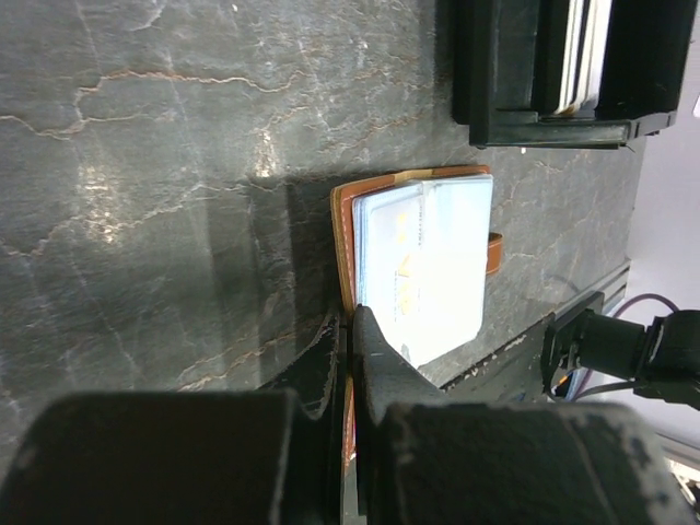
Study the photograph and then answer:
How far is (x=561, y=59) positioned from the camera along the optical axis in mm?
176

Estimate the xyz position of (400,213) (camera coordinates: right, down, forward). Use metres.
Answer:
(0.016, -0.018, 0.155)

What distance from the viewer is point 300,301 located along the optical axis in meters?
0.167

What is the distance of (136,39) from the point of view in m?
0.107

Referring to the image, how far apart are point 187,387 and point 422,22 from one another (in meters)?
0.178

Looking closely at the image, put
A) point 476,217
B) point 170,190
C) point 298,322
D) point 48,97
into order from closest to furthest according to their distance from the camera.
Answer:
point 48,97
point 170,190
point 298,322
point 476,217

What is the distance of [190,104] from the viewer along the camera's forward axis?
121 millimetres

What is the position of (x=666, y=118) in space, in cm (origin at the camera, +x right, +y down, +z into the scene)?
(18.3, -8.6, 25.0)

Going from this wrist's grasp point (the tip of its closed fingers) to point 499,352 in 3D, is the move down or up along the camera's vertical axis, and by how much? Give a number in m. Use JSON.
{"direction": "down", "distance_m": 0.051}

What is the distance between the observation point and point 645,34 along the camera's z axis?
274mm

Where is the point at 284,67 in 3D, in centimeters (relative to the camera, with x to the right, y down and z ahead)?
(-2.4, -6.5, 14.1)

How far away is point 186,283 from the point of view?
13.0 cm

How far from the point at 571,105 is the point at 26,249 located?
20.8 centimetres

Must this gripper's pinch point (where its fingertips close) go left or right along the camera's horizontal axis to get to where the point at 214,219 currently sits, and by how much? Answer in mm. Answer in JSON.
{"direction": "left", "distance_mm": 42}

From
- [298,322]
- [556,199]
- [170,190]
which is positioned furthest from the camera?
[556,199]

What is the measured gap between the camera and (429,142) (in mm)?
211

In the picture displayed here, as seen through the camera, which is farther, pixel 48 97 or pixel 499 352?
pixel 499 352

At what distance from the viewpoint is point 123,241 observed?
114mm

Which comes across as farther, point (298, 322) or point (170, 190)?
point (298, 322)

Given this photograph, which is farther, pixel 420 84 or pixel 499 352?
pixel 499 352

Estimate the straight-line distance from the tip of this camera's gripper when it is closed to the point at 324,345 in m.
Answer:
0.042

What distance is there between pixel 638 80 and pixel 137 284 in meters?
0.326

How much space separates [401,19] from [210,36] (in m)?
0.093

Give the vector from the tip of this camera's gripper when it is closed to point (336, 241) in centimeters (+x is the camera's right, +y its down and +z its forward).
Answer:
(-0.4, -2.7, -1.1)

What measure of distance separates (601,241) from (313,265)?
0.486m

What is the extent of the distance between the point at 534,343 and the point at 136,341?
14.27 inches

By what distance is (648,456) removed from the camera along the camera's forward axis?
0.032 meters
